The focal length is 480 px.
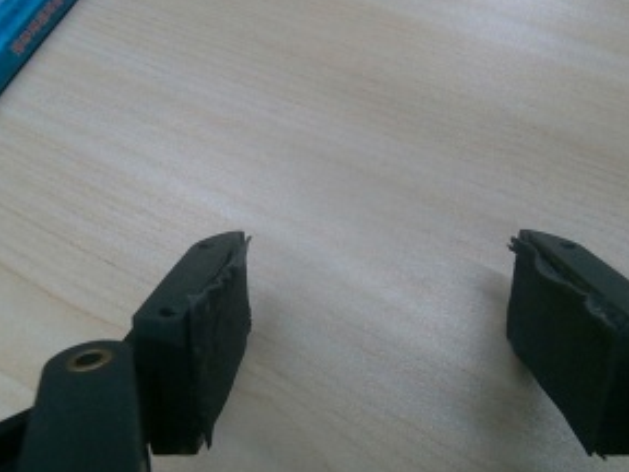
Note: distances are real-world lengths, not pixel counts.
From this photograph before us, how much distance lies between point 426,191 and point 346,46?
58 millimetres

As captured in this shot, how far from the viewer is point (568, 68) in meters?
0.14

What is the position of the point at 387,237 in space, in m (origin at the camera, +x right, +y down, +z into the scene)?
(0.020, 0.000, 0.131)

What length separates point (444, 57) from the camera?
0.15 metres

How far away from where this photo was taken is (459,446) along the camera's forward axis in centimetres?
10.9

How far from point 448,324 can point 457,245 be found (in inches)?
0.86

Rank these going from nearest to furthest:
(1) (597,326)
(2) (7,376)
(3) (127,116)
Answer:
(1) (597,326) < (2) (7,376) < (3) (127,116)

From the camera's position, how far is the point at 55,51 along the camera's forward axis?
0.17 meters

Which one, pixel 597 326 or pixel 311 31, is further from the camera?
pixel 311 31

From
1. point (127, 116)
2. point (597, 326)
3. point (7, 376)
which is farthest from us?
point (127, 116)

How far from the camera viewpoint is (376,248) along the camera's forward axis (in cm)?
13.0

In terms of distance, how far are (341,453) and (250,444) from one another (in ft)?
0.07

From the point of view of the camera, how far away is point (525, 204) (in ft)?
0.42

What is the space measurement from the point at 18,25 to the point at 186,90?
0.07m

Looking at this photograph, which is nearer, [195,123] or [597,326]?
[597,326]

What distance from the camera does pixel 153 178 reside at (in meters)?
0.14

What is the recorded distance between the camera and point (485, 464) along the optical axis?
0.11m

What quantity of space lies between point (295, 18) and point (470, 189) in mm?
85

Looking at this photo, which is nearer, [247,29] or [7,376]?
[7,376]

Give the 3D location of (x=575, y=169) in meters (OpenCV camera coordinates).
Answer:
(0.076, -0.019, 0.133)

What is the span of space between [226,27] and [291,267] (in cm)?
9.1

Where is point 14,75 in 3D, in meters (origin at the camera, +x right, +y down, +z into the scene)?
(-0.104, -0.056, 0.168)

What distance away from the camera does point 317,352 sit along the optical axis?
12.1 centimetres
